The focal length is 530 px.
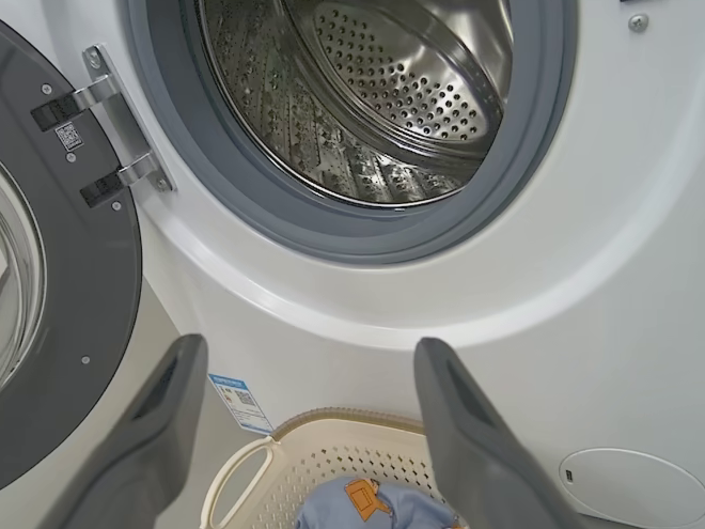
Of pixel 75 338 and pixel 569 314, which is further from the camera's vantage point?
pixel 75 338

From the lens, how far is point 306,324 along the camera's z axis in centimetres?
48.4

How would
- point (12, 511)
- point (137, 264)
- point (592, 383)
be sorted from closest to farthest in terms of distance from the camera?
1. point (592, 383)
2. point (137, 264)
3. point (12, 511)

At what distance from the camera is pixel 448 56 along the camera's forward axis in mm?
608

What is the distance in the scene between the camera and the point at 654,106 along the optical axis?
27.2cm

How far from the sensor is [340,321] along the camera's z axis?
47.8 cm

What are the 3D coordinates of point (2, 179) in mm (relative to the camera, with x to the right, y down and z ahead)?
(-264, -65, 365)

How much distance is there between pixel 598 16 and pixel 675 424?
0.874ft

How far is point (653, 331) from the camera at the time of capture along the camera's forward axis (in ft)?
1.084

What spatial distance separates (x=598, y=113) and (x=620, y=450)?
255 mm

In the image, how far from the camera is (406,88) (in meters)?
0.634

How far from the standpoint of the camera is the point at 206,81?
0.434 meters

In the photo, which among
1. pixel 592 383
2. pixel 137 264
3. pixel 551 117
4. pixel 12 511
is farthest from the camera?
pixel 12 511

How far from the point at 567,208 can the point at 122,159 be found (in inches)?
13.80

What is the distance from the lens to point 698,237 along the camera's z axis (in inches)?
11.23

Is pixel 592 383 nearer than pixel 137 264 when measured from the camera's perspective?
Yes

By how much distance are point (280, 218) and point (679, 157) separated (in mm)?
275

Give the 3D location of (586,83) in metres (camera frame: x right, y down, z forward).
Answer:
(0.119, -0.093, 0.280)

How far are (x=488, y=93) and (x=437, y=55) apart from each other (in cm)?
7.5

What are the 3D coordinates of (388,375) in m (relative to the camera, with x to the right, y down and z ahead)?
(0.031, 0.101, 0.478)

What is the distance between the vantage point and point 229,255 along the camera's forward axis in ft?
1.612

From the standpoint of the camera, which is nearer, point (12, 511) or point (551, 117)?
point (551, 117)

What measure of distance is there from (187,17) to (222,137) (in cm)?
9.8
